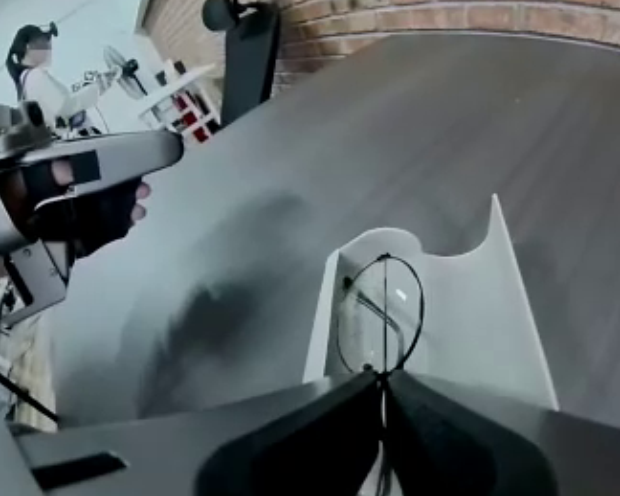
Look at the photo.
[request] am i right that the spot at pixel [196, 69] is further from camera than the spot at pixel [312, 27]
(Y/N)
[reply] Y
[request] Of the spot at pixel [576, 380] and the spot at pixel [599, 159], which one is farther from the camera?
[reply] the spot at pixel [599, 159]
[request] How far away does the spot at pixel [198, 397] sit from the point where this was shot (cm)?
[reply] 17.2 cm
